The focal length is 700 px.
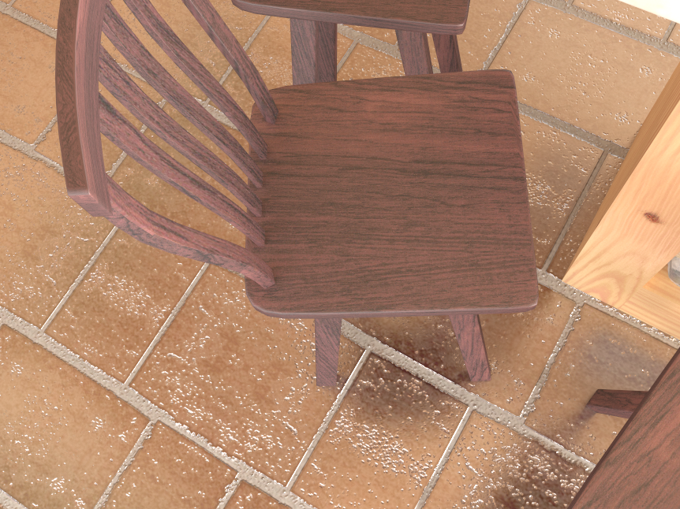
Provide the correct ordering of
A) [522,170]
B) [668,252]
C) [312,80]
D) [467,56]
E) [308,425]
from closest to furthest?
[522,170] → [668,252] → [312,80] → [308,425] → [467,56]

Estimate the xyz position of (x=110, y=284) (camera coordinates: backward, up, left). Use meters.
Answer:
(-1.99, -0.08, 0.65)

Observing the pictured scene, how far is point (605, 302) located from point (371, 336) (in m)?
0.62

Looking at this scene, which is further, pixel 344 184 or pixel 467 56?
pixel 467 56

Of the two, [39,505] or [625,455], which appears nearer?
[625,455]

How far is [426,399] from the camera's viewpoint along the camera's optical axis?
1.79 meters

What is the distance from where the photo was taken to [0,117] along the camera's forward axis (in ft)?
7.26

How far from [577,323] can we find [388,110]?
98 centimetres

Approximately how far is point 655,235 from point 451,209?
0.57m

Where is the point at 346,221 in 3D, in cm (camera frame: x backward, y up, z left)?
(-105, 5, -1)

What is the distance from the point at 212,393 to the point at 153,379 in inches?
6.7

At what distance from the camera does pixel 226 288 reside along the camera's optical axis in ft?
6.39

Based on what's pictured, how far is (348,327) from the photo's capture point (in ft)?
6.14

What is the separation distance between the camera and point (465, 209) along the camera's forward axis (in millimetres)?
1034

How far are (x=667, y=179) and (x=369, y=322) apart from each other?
2.93 ft

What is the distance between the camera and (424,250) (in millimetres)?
1020

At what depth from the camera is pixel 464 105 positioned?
3.58 feet

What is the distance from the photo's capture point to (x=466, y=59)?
82.7 inches

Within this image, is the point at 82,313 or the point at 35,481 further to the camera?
the point at 82,313

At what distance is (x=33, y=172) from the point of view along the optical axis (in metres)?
2.14

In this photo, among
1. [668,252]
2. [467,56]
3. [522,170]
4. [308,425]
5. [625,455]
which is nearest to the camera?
[625,455]

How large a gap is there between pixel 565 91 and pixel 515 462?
106cm

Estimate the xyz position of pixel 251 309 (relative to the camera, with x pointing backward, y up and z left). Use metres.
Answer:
(-1.92, -0.15, 0.24)
